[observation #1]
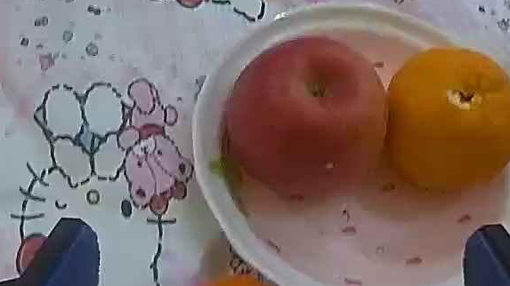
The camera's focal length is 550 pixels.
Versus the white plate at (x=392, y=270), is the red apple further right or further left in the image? Left.
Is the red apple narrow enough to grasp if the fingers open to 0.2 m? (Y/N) Y.
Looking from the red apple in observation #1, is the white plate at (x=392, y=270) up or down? Down.
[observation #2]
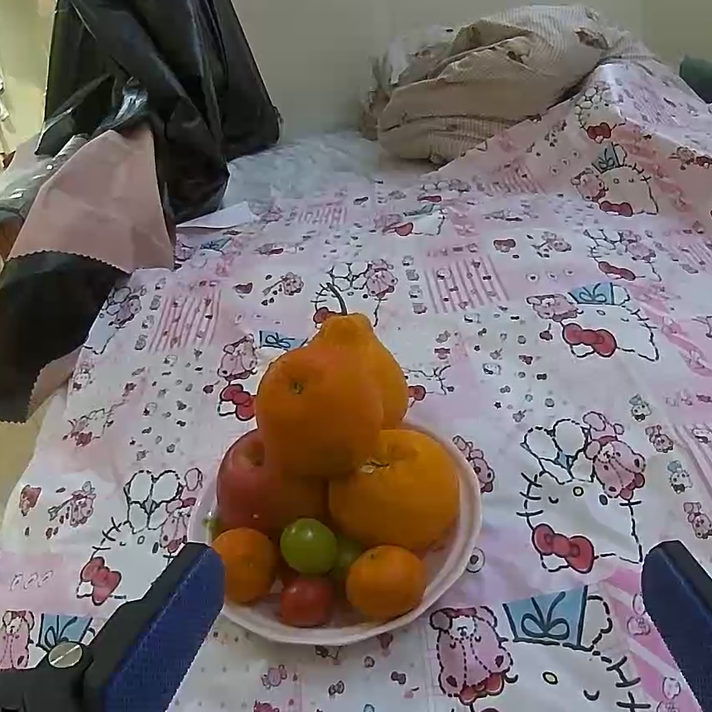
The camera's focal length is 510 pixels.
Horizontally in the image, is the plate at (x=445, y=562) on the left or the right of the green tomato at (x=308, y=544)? Right.
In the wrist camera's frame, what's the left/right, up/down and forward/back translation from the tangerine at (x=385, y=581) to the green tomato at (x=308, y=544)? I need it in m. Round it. Left by 0.05 m / up by 0.02 m / forward by 0.02 m.
